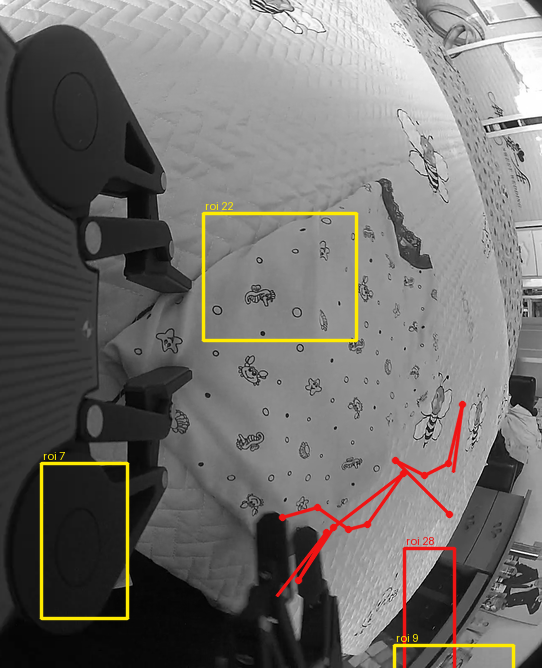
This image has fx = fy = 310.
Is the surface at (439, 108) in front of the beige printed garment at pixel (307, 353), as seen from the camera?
No
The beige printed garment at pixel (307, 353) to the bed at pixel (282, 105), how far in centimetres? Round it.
20 cm
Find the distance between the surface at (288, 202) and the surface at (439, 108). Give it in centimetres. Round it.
63 cm
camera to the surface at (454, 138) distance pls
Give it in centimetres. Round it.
52 cm
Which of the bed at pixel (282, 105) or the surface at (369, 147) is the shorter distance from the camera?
The bed at pixel (282, 105)
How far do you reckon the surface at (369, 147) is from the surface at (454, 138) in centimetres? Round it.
50 cm
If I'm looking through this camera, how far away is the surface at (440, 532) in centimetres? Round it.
50 cm
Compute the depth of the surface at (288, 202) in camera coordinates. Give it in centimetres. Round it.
21 cm
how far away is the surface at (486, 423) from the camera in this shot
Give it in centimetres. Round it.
64 cm
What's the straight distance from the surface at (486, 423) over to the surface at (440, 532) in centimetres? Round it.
32 cm
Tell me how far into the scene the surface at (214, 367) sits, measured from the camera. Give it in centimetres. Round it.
16 cm
